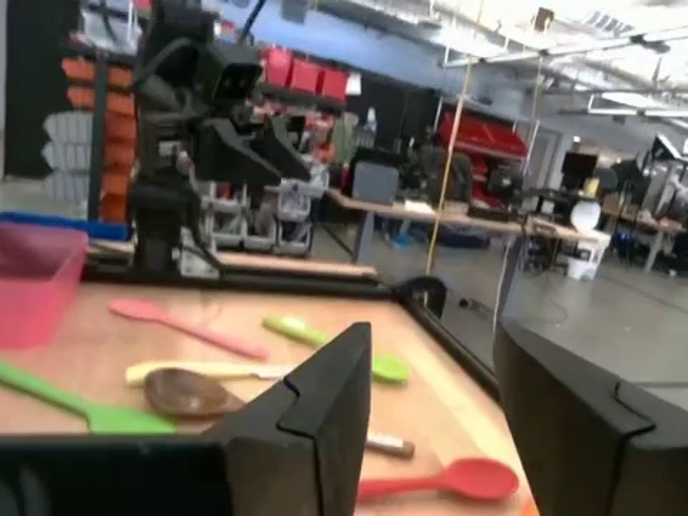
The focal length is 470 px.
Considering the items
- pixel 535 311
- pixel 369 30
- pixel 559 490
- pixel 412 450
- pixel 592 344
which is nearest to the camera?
pixel 559 490

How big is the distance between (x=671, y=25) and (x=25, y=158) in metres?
5.348

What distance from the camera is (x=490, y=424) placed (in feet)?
1.495

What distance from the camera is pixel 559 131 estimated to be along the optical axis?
5222 millimetres

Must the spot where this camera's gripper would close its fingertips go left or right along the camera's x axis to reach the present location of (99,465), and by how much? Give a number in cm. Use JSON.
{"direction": "left", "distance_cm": 3.9}

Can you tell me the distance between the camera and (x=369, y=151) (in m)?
2.321

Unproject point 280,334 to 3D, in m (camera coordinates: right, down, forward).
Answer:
(-0.076, 0.093, 0.571)

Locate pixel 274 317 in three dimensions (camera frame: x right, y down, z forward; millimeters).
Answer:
(-85, 74, 592)

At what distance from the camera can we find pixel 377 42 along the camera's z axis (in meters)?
4.890

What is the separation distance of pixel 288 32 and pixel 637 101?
3895mm

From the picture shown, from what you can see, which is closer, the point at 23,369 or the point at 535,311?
the point at 23,369

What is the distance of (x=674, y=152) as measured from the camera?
483.6 centimetres

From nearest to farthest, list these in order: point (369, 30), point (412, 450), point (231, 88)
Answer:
point (412, 450), point (231, 88), point (369, 30)

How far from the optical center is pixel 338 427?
0.229 ft

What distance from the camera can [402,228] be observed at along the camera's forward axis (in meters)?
3.936

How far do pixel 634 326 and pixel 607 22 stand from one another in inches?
112.06

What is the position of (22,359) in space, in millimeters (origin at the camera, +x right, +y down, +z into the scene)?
(-283, 89, 434)

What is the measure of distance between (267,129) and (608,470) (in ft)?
1.516

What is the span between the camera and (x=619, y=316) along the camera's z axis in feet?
12.955

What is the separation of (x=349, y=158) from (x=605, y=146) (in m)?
4.124

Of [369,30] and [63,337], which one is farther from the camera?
[369,30]

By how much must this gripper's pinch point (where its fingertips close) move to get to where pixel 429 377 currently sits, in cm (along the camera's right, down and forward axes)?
(7.9, 11.9, 42.4)

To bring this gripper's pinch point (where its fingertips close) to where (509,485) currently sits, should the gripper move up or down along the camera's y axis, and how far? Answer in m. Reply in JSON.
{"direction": "down", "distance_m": 0.160}

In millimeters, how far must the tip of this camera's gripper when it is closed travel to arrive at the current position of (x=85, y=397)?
382

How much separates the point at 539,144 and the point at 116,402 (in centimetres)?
564.6

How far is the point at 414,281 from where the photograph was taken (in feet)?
2.472
